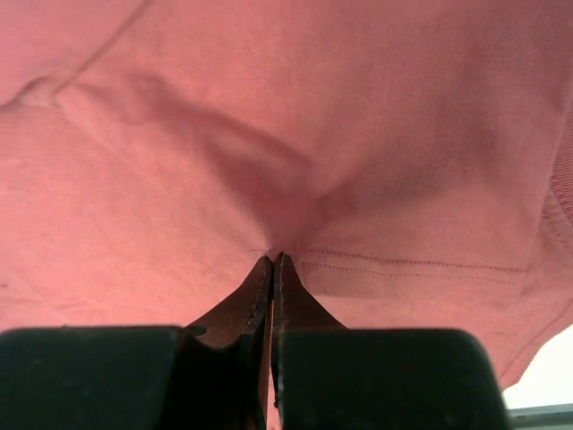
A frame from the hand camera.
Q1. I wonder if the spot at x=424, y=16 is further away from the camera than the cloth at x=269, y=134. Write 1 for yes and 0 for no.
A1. 0

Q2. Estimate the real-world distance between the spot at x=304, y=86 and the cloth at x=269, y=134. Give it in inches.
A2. 1.0 inches

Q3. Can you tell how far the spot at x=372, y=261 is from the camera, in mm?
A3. 158 millimeters

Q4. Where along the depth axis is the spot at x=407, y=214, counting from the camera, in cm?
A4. 14.5 centimeters

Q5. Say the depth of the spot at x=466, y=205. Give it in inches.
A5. 5.4 inches

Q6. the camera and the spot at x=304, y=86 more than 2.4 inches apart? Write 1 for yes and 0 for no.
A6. 1

